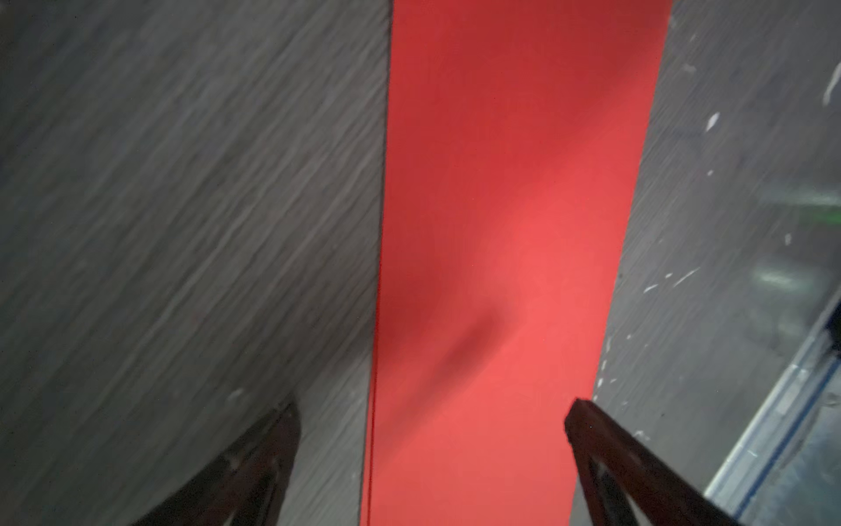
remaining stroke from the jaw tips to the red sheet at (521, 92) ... 53 millimeters.
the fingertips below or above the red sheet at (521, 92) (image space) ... Below.
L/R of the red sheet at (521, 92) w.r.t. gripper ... Right.
